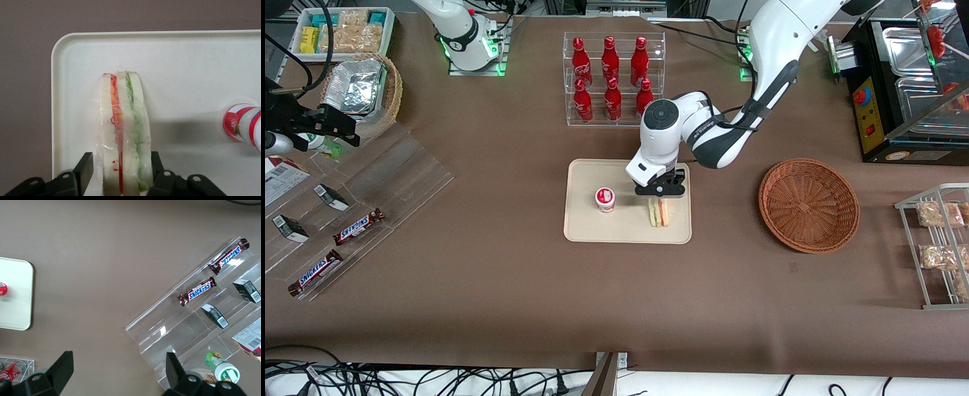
* **Fingers up or down in cam image for the tray at <183, 61>:** Up
* **claw alignment to the sandwich at <122, 131>:** 0.00 meters to the right, 0.03 meters up
* **depth of the sandwich at <122, 131>:** 0.14 meters
